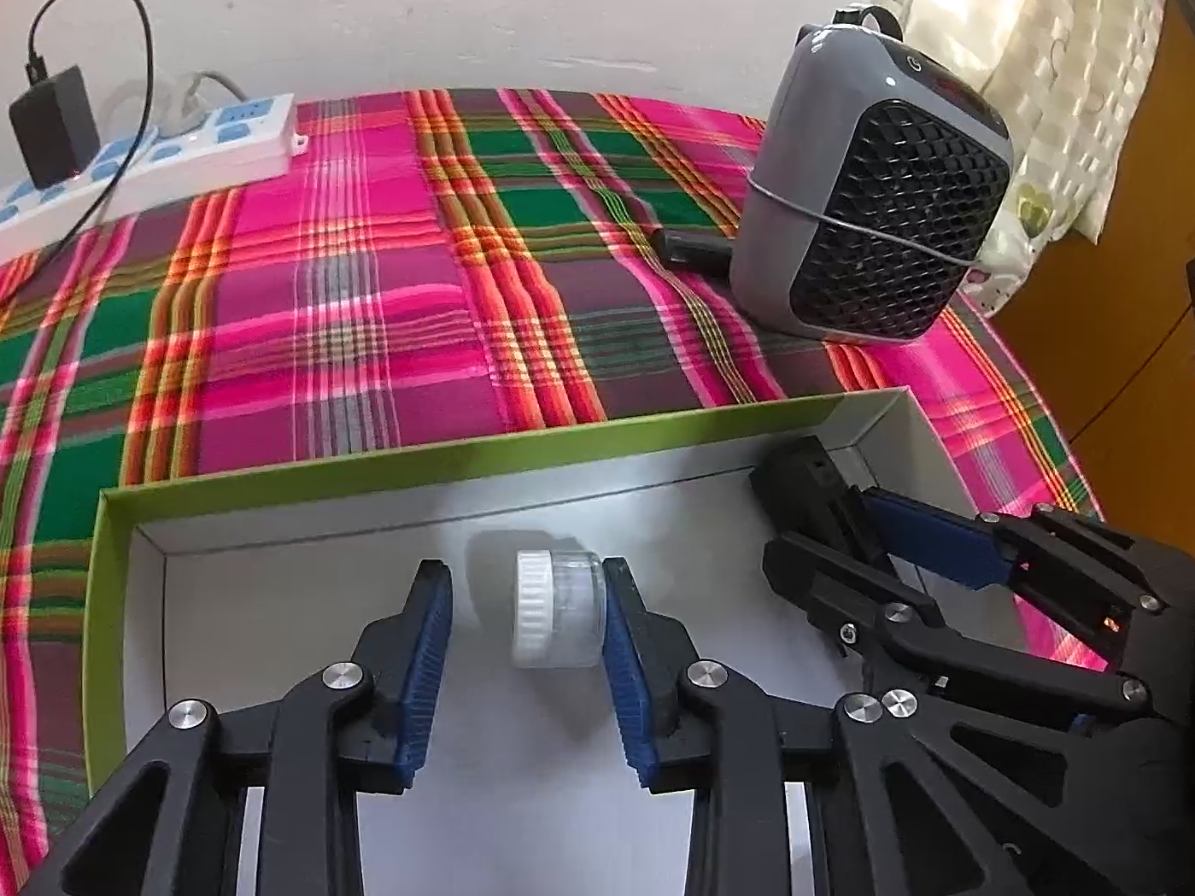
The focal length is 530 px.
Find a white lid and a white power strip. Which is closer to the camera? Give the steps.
White lid: at (532, 611), depth ≈ 11.1 cm
White power strip: at (130, 177), depth ≈ 19.6 cm
Comparison: 11.1 < 19.6
Answer: white lid
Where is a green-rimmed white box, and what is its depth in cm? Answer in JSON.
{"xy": [352, 463], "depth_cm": 10.8}
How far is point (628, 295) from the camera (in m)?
0.197
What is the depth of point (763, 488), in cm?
14.5
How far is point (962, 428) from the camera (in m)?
0.191
